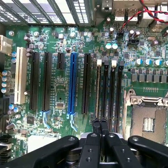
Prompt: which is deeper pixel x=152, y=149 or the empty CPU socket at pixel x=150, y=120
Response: The empty CPU socket at pixel x=150, y=120.

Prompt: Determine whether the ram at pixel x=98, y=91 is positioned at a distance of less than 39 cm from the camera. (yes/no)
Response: Yes.

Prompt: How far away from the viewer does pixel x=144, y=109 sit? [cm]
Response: 19.9 cm.

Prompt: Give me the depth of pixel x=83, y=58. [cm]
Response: 21.3 cm.

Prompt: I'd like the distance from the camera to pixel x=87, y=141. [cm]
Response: 10.0 cm.

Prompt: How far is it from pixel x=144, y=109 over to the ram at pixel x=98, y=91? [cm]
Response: 7.3 cm.

